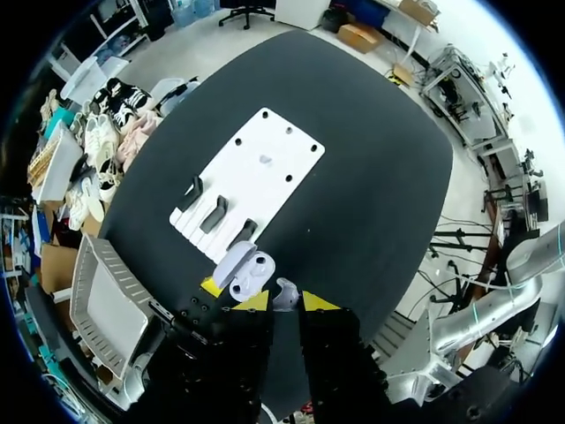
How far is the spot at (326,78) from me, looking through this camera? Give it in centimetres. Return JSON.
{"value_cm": 36.2}
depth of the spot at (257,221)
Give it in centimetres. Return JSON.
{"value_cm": 32.5}
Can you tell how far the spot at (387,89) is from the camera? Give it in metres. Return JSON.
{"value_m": 0.382}
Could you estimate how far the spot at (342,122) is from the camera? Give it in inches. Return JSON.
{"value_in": 14.1}
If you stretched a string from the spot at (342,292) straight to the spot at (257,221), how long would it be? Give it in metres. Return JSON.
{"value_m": 0.219}
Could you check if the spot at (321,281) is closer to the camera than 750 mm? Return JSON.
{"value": true}
